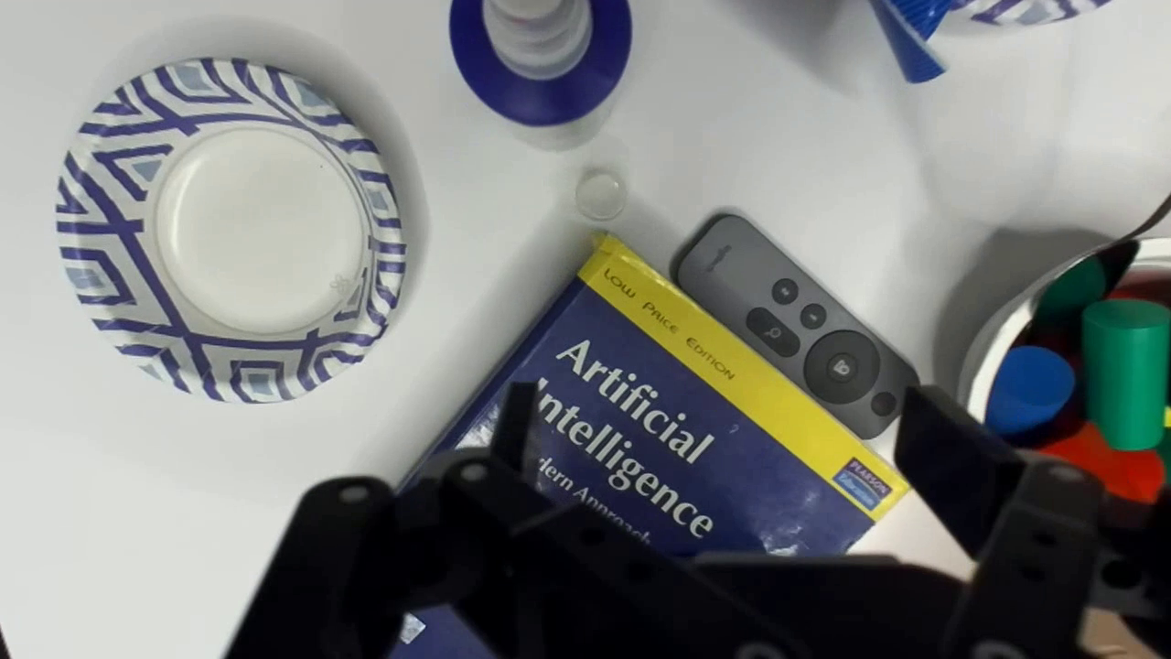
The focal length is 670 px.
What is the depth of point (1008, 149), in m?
0.325
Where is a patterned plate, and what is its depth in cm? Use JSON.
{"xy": [230, 351], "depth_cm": 32.0}
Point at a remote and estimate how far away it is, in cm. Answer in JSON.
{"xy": [796, 321], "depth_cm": 33.4}
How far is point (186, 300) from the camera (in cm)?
32.7
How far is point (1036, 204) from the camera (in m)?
0.331
